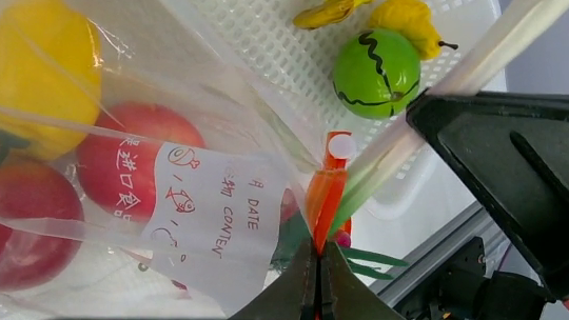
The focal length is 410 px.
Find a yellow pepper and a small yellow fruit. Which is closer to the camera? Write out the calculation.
Yellow pepper: at (36, 65), depth ≈ 22.4 cm
Small yellow fruit: at (411, 19), depth ≈ 39.8 cm
Depths: 22.4 < 39.8
Closer to the camera: yellow pepper
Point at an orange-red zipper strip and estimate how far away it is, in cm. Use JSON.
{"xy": [326, 197], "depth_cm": 13.6}
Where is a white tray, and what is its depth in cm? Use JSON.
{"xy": [262, 2], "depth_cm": 36.0}
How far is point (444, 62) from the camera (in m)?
0.39
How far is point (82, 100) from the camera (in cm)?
23.7
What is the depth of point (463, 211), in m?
0.62
